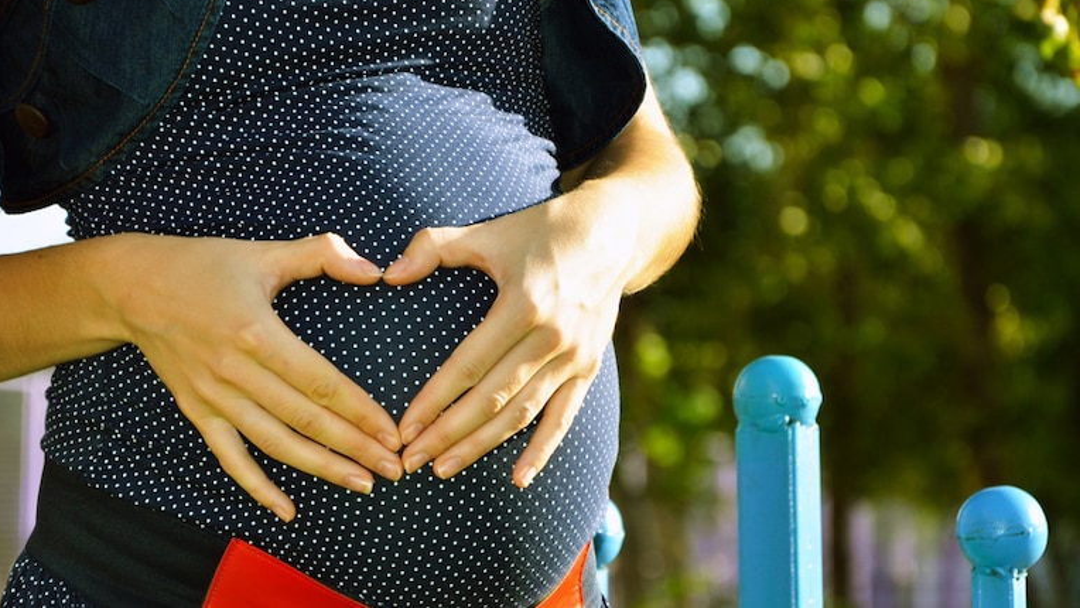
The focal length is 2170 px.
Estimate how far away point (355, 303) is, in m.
1.433
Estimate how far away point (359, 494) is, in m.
1.393
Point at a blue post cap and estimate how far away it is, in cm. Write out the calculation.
Location: (1001, 529)
Edges: (957, 516), (1045, 542)
Size in the image = sqrt((1045 - 957)**2 + (542 - 516)**2) = 92 px
Physical size ~ 7.5 cm
Distance = focal length * physical size / size in the image = 2170 * 7.5 / 92 = 176.9 cm
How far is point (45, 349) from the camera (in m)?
1.430
